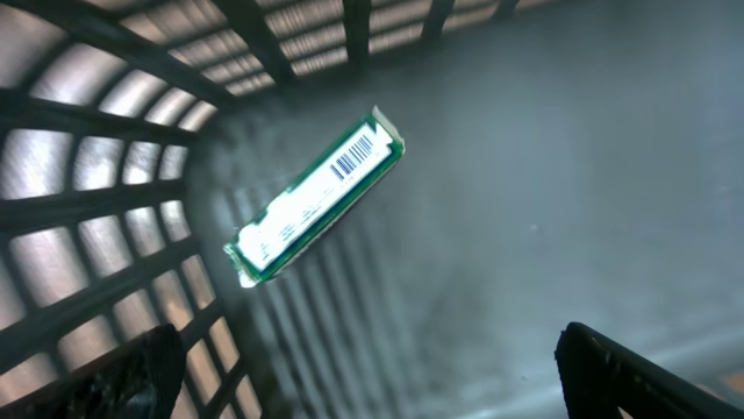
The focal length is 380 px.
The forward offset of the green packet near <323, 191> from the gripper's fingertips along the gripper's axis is 9 cm.
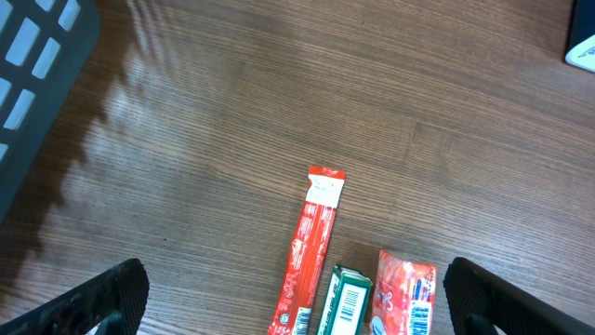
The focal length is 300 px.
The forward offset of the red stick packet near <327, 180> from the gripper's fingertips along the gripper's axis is 15 cm.
